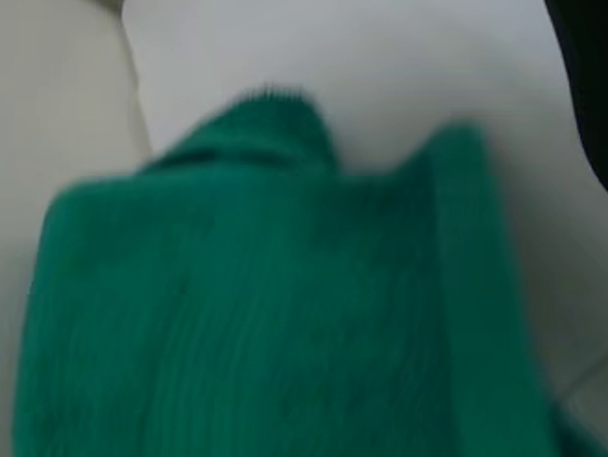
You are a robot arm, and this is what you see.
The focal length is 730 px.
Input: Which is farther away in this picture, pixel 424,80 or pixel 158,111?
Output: pixel 158,111
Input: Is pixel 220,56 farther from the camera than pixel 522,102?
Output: yep
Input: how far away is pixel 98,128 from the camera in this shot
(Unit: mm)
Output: 443
